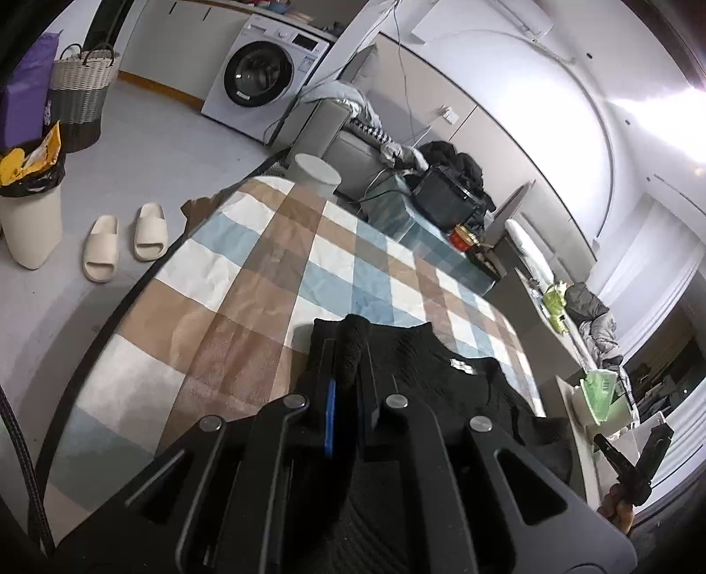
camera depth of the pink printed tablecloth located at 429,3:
No pink printed tablecloth in this image
